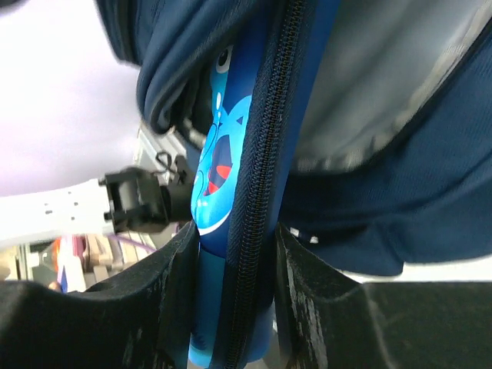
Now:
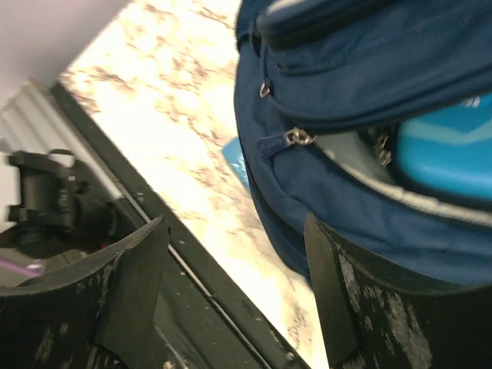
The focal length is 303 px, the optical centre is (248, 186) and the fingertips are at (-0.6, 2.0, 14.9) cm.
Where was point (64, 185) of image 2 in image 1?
[138, 186]
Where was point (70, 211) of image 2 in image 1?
[154, 201]
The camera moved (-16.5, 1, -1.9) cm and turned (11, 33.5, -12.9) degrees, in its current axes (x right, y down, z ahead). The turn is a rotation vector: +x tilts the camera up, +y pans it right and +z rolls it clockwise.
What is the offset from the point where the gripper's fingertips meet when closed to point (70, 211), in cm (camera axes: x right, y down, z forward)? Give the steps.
Same point in image 1: (154, 201)
Lens distortion: small
Corrected for the turn = (154, 201) rotated by (-11, -33.5, 12.9) degrees = (-140, 224)
Disparity in x = -140 - 70 = -210 px
Pixels from centre = -140 - 248 = -388 px
Depth = (focal length * move right - pixels from centre * move ahead) / disparity = (303 * (-16.5) - (-388) * (-1.9)) / (-210) = (-4999.5 - 737.2) / (-210) = -5736.7 / (-210) = 27.3 cm
Right of the camera ≈ -16.2 cm
Down from the camera ≈ 2.3 cm
Offset = (right, down, depth) - fingertips = (-16.2, 2.3, 27.3) - (-0.6, 2.0, 14.9) = (-15.6, 0.3, 12.4) cm
Between the fingers? no
